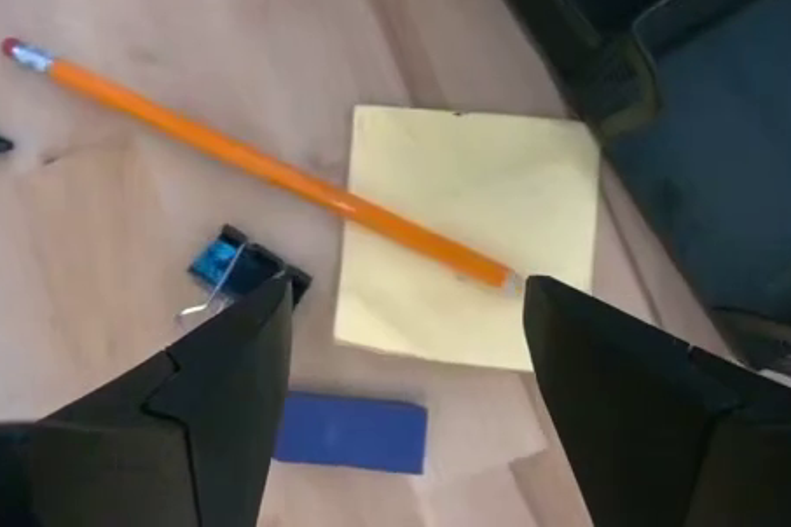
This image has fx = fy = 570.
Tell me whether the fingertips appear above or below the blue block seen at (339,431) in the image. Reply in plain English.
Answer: The fingertips appear above the blue block seen at (339,431) in the image.
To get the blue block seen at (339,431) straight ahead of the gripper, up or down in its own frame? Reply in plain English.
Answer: In the end effector's frame, pointing straight at the blue block seen at (339,431) requires the gripper to move down.
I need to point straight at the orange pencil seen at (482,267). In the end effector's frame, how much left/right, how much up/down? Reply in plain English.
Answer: Aligning the claw with the orange pencil seen at (482,267) in the tool frame takes 24 mm to the right and 20 mm down.
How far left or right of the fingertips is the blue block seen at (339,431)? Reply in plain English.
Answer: That's 19 mm to the left.
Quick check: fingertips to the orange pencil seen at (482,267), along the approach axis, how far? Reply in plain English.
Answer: The orange pencil seen at (482,267) is 58 mm ahead.
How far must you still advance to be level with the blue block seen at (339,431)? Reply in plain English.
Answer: Approx. 41 mm.
